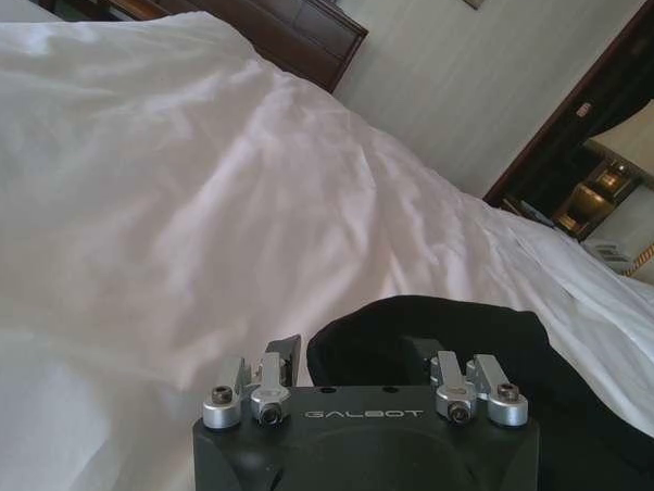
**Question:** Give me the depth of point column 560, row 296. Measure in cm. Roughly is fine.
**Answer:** The depth is 86 cm.

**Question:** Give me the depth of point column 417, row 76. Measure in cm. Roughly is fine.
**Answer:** The depth is 302 cm.

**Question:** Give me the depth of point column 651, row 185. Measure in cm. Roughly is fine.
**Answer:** The depth is 203 cm.

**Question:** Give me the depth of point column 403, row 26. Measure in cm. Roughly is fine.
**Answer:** The depth is 286 cm.

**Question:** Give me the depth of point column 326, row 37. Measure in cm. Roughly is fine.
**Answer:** The depth is 246 cm.

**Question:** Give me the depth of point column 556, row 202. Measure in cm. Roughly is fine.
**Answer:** The depth is 312 cm.

